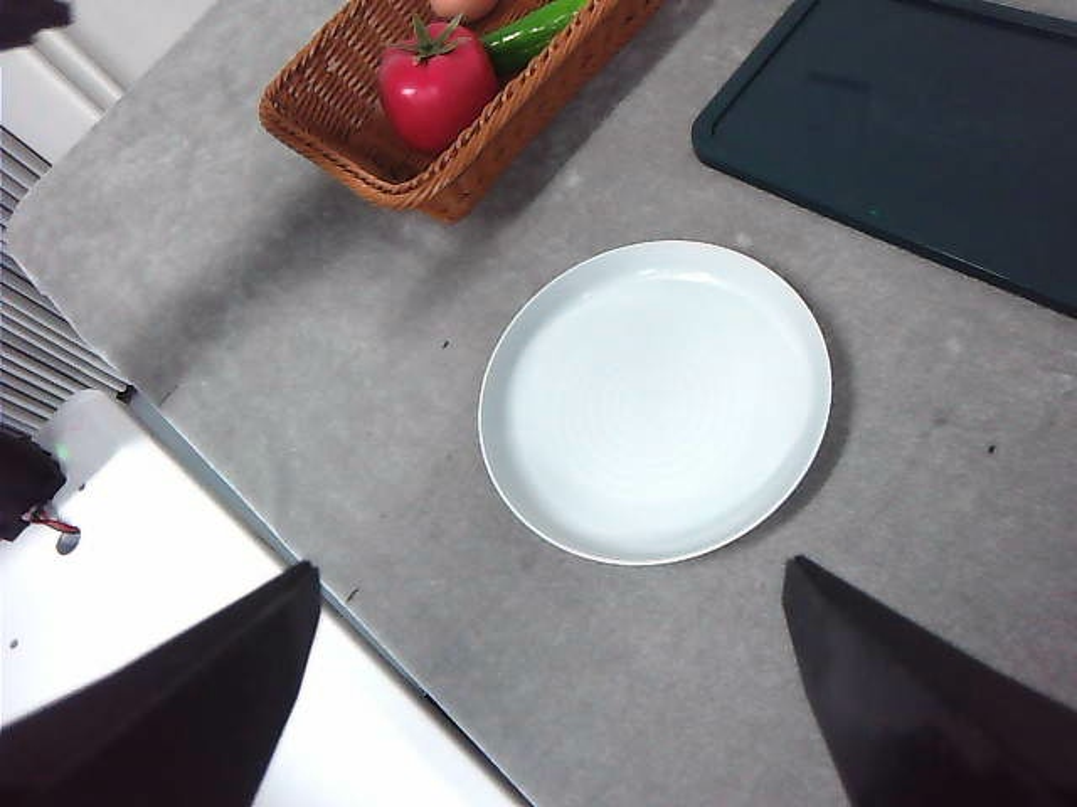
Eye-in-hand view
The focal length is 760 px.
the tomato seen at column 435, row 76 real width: 7.4 centimeters
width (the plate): 18.3 centimeters
